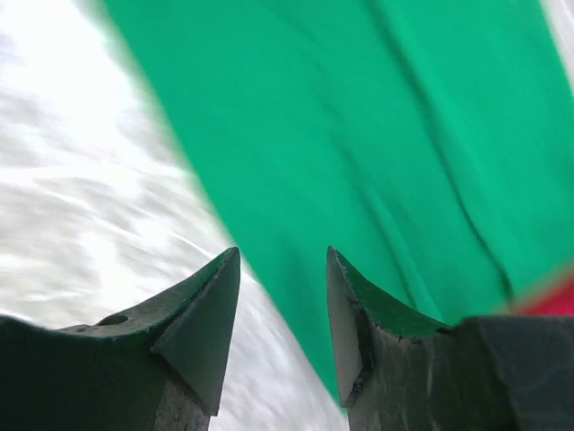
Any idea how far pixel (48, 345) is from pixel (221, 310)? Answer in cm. 7.5 cm
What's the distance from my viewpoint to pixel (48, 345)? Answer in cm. 4.1 cm
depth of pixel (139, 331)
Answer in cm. 6.4 cm
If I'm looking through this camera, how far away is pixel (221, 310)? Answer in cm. 11.4 cm
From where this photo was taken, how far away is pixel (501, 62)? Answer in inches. 9.1 in
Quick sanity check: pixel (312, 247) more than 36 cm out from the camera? no
